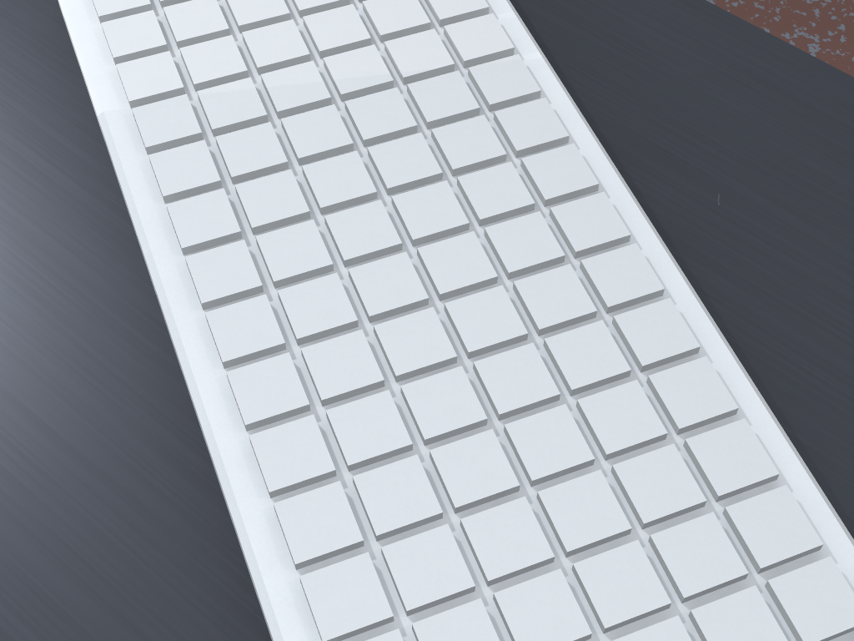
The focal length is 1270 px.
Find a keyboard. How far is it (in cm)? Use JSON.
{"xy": [444, 336], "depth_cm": 31.5}
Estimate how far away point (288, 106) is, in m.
0.361
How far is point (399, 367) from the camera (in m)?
0.310
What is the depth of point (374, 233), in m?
0.334
